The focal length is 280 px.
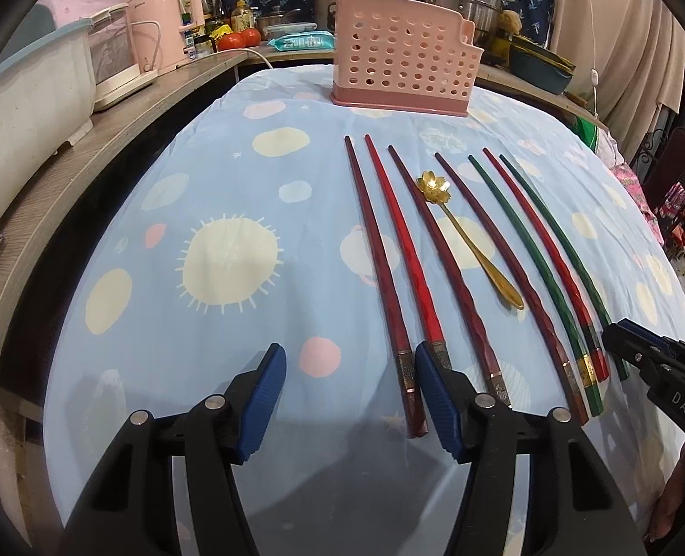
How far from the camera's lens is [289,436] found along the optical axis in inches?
3.91

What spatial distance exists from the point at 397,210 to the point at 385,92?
0.197 metres

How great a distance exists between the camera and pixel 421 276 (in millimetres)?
145

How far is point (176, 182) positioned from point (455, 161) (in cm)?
24.3

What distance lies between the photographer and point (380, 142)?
0.748 ft

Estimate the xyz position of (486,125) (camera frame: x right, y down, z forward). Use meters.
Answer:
(0.187, -0.198, 0.285)

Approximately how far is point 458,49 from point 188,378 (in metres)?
0.395

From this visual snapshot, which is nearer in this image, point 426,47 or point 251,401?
point 251,401

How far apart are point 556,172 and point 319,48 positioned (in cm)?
59.8

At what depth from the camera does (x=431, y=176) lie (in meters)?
0.186

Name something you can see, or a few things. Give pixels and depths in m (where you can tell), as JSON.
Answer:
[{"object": "pink kettle", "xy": [156, 28]}, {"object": "pink perforated utensil basket", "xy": [400, 57], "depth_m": 0.231}, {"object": "wooden counter", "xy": [122, 114]}, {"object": "gold flower-bowl spoon", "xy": [464, 234], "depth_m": 0.167}, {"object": "blue patterned tablecloth", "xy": [222, 172], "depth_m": 0.197}]

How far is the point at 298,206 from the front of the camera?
17.5 cm

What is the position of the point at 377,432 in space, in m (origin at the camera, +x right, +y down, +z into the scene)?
(0.014, 0.064, 0.102)

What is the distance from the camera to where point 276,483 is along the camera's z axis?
0.087m

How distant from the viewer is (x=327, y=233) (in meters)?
0.162

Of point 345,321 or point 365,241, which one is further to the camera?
point 365,241

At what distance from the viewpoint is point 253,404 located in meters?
0.077

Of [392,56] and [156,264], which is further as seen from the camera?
[392,56]
